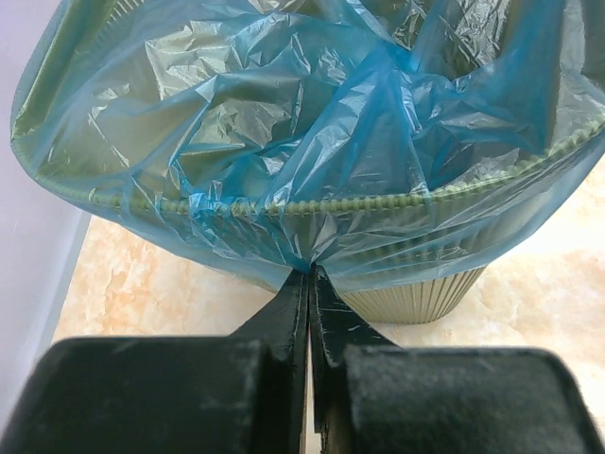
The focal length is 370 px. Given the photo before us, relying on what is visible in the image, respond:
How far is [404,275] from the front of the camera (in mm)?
140

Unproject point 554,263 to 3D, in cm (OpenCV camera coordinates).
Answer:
(23.6, 3.4, 34.9)

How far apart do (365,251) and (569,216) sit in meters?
0.343

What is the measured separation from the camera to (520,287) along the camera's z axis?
348 millimetres

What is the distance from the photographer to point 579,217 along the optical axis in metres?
0.359

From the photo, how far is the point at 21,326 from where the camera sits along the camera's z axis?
18.84 inches

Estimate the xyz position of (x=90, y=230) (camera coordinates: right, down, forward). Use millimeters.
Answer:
(-319, 4, 538)

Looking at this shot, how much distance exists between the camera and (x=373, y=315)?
13.15 inches

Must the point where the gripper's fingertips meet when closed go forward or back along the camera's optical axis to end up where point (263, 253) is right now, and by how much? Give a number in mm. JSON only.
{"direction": "back", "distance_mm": 27}

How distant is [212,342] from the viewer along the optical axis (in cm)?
3.4

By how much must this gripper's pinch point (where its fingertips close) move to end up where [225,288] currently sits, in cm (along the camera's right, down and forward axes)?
(-9.7, 5.3, 28.6)

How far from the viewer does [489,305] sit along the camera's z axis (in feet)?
1.147

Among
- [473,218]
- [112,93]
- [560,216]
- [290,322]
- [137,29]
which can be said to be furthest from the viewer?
[560,216]

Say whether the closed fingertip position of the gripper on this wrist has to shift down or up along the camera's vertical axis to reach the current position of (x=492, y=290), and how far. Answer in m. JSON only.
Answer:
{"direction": "down", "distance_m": 0.042}

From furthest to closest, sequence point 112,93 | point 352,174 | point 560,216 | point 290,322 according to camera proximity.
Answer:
point 560,216 → point 112,93 → point 352,174 → point 290,322

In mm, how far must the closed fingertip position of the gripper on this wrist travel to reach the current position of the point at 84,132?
116

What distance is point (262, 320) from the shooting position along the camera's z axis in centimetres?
9.0

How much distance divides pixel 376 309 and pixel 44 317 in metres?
0.465

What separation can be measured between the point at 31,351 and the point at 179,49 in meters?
0.481

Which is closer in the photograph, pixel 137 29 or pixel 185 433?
pixel 185 433

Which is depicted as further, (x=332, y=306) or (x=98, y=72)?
(x=98, y=72)

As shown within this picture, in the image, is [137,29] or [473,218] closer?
[473,218]

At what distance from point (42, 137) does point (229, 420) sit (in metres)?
0.174

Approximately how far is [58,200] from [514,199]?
0.611m

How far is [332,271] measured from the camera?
0.129 m

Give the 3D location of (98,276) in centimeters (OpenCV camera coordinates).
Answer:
(-28.3, 6.7, 49.7)

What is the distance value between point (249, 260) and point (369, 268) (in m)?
0.042
